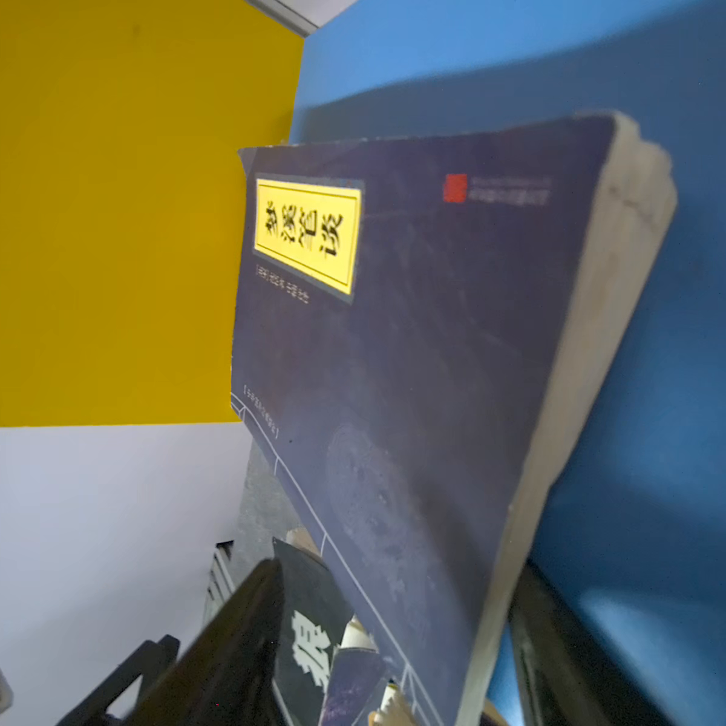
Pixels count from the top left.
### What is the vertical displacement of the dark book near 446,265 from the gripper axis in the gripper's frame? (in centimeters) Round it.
6 cm up

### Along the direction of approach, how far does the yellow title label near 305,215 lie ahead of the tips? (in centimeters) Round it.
9 cm

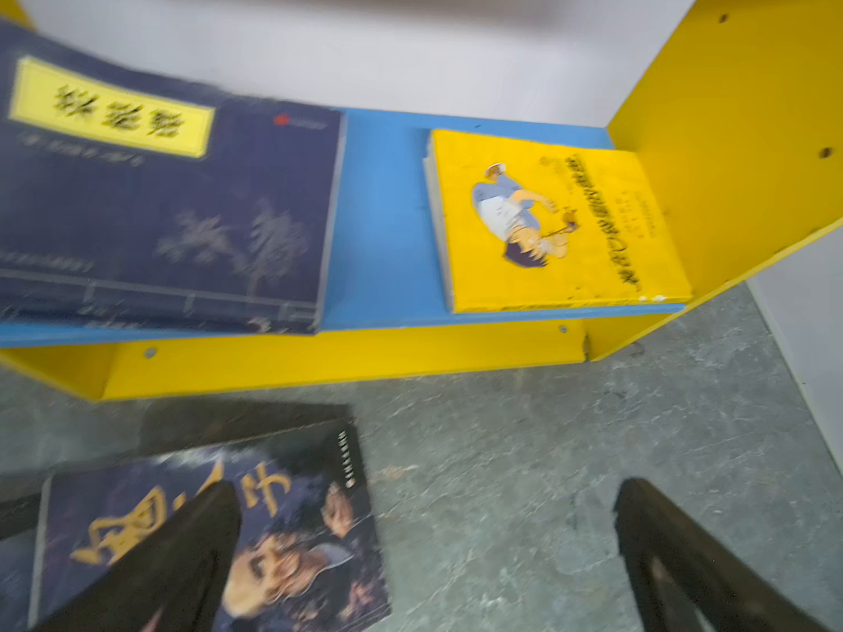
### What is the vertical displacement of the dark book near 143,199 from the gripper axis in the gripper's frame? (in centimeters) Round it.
3 cm up

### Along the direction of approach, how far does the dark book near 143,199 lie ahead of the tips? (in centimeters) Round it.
16 cm

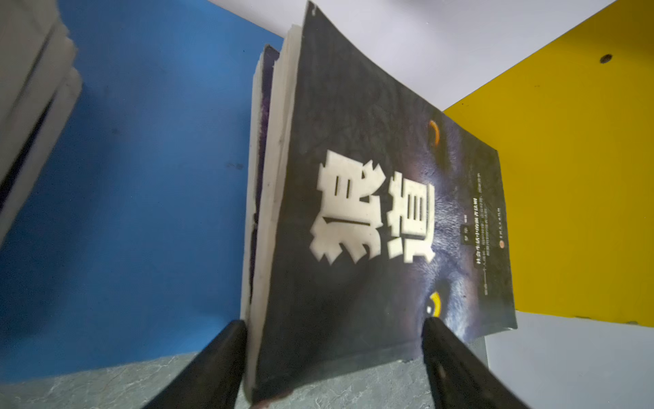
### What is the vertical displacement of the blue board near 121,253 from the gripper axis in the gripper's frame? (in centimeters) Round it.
2 cm up

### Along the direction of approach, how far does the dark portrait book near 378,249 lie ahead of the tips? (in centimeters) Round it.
3 cm

